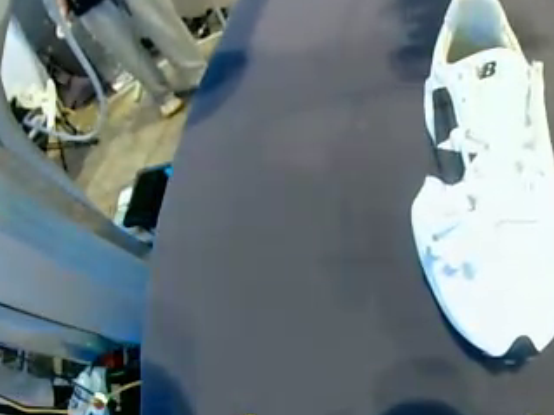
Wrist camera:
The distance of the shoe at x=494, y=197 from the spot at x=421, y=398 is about 0.15 m.
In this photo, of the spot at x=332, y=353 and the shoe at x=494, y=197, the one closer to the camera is the shoe at x=494, y=197.
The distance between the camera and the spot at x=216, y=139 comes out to 0.42 m.
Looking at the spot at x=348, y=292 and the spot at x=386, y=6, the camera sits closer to the spot at x=348, y=292.
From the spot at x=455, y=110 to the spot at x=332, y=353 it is 0.20 m.
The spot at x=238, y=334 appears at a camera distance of 0.30 m.
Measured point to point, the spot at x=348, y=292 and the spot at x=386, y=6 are 0.41 m apart.
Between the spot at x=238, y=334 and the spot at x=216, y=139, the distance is 0.23 m.
